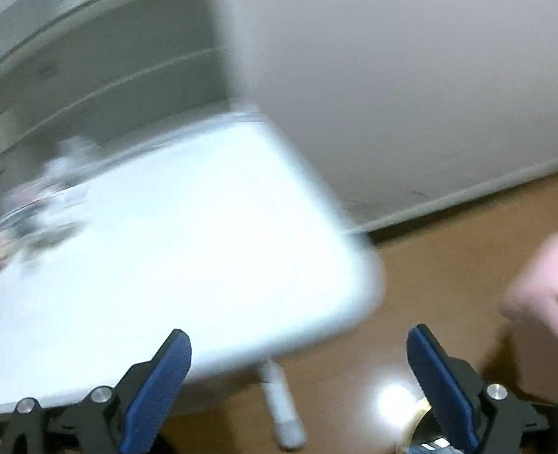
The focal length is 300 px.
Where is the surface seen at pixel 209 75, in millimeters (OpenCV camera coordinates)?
(-151, -325, 572)

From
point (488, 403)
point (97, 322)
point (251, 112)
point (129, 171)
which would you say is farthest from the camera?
point (251, 112)

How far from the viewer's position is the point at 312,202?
0.884 feet

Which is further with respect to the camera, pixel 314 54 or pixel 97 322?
pixel 314 54

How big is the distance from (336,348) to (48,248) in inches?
29.29

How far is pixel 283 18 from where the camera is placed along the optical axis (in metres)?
0.553

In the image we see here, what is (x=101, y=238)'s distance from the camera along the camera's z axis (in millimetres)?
296

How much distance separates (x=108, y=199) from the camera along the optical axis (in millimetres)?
364

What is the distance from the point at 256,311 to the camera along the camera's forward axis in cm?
19.0

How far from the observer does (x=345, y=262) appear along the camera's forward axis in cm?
20.8

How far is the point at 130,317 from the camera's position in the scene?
8.00 inches

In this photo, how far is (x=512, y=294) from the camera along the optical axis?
0.402 meters

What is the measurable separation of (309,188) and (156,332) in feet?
0.613

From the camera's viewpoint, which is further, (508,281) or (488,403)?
(508,281)

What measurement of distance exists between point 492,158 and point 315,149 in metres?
0.804

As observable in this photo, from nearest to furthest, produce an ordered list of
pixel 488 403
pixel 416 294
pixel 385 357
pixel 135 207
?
pixel 488 403 < pixel 135 207 < pixel 385 357 < pixel 416 294

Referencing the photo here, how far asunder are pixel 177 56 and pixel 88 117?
23.5 centimetres

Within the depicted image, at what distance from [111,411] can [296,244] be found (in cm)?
18.4

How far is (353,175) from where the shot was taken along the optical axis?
85.9 cm

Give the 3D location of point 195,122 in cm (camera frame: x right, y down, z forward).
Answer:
(-15.6, -19.5, 52.3)

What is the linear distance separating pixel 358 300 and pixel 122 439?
0.158 m

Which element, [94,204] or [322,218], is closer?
[322,218]

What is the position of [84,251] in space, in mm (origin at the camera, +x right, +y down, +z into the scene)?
(-217, 22, 283)
